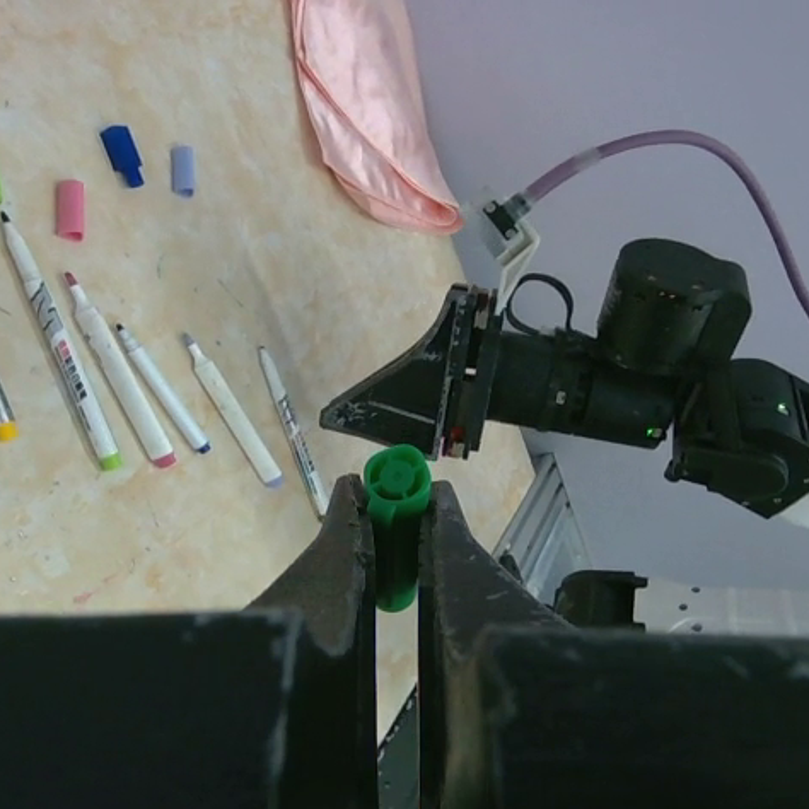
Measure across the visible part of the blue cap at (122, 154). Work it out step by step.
True size ≈ 3.4 cm
Edge pixels: (112, 127), (135, 186)
Size in pixels = sqrt((135 - 112)^2 + (186 - 127)^2) = 63 px
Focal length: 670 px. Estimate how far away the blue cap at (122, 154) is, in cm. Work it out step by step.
Distance = focal length * true size / size in pixels = 670 * 3.4 / 63 = 36.2 cm
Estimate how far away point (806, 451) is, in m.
0.35
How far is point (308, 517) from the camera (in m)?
0.46
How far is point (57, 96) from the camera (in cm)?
35.9
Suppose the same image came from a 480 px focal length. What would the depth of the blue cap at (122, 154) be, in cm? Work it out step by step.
Distance = focal length * true size / size in pixels = 480 * 3.4 / 63 = 25.9 cm
